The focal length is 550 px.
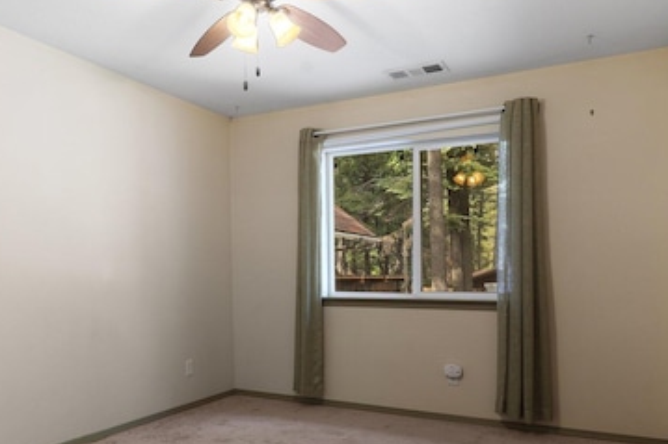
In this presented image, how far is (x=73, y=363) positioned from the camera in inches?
132

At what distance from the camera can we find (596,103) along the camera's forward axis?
3811 mm

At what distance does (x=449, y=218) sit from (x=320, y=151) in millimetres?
1170

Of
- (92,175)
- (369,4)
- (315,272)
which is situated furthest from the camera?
(315,272)

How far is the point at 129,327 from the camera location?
3784 mm

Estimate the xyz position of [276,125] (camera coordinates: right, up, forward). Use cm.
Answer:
(-51, 81, 486)

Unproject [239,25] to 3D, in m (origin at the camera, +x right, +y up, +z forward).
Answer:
(-0.41, 0.81, 2.41)

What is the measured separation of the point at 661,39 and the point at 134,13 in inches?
119

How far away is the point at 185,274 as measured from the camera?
4.36 meters

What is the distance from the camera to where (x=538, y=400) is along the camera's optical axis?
3.65m

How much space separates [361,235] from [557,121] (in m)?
1.67

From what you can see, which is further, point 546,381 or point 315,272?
point 315,272

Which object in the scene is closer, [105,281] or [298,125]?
[105,281]

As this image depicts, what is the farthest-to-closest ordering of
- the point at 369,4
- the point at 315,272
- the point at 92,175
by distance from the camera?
the point at 315,272 > the point at 92,175 > the point at 369,4

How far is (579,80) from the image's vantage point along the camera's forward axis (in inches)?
152

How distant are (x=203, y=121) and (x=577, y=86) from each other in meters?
2.82

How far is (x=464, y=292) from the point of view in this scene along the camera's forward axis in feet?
13.7

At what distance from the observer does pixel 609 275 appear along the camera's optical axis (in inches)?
145

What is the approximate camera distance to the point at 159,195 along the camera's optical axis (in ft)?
13.7

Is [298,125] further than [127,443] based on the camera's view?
Yes

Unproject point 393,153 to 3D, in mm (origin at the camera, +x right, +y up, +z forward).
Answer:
(461, 532, 4589)

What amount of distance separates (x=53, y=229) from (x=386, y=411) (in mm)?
2708

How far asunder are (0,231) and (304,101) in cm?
249
